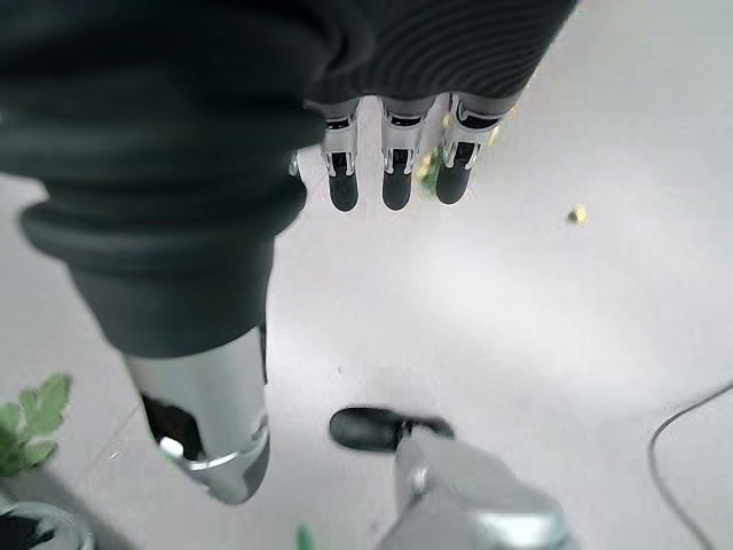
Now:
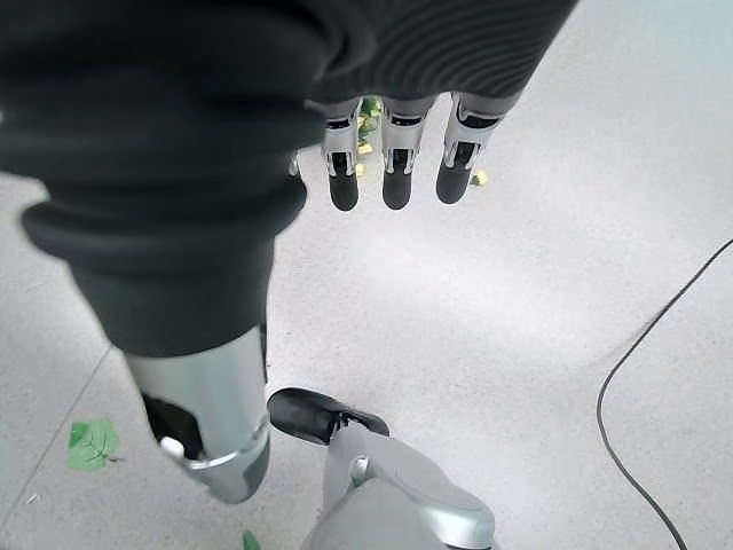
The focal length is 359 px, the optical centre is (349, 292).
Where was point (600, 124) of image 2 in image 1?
[721, 173]
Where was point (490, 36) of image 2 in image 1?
on the gripper
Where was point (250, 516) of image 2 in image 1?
[305, 514]
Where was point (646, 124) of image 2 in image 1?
out of view
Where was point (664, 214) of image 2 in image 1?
out of view
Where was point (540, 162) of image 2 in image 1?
[650, 205]
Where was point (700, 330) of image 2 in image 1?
out of view
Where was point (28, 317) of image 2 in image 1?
hidden
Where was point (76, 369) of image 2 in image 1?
hidden
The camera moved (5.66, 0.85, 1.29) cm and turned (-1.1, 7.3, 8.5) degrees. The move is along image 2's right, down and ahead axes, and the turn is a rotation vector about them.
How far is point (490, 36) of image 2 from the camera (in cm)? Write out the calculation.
Same point in image 1: it moves with the camera, so can't triangulate
Depth by eye ≈ 7.4 cm
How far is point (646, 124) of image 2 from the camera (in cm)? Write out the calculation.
Same point in image 1: out of view, so can't triangulate
Depth by eye ≈ 69.3 cm
